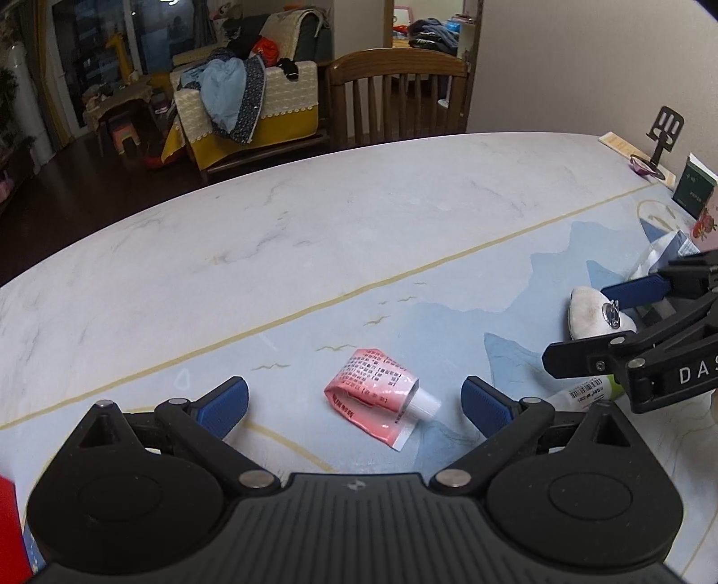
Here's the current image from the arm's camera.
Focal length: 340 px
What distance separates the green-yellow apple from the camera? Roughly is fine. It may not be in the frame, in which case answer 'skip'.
skip

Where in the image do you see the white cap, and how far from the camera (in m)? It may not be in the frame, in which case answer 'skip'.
[424, 404], 0.14 metres

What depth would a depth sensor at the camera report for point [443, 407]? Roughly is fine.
0.16 metres, roughly.

